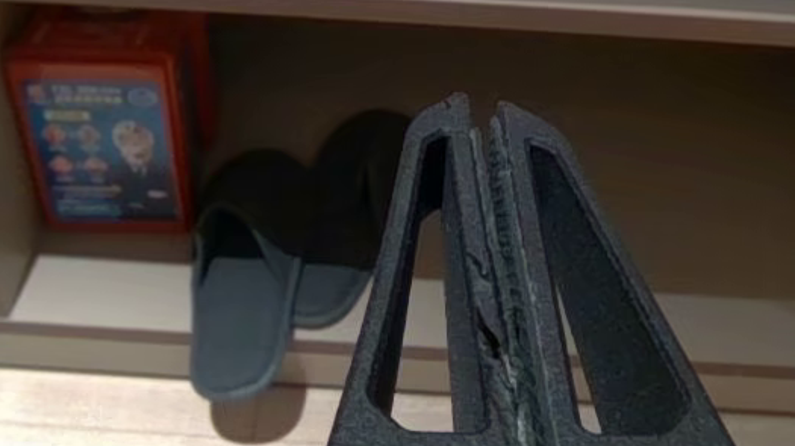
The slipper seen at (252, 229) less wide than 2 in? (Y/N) N
